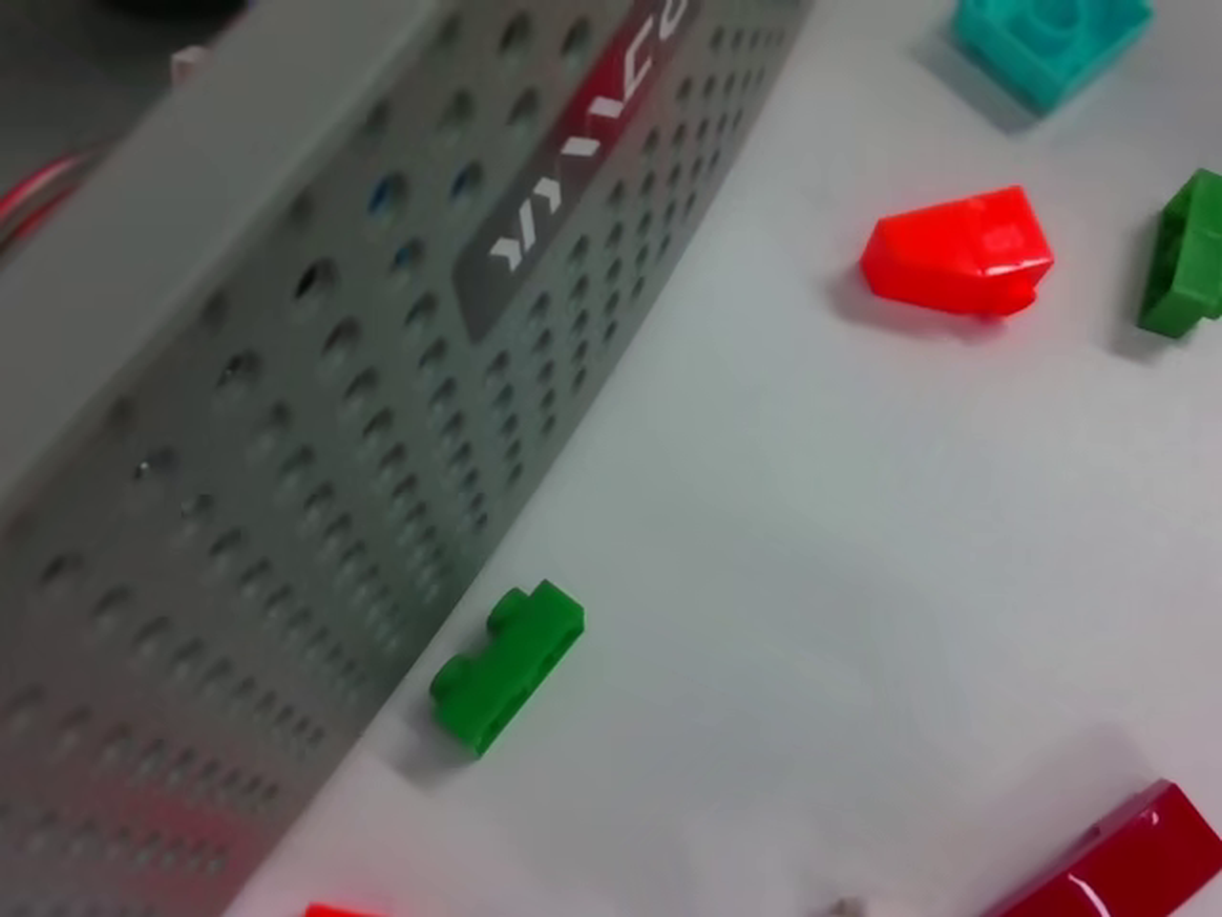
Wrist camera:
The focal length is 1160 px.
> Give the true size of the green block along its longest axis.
about 3.2 centimeters
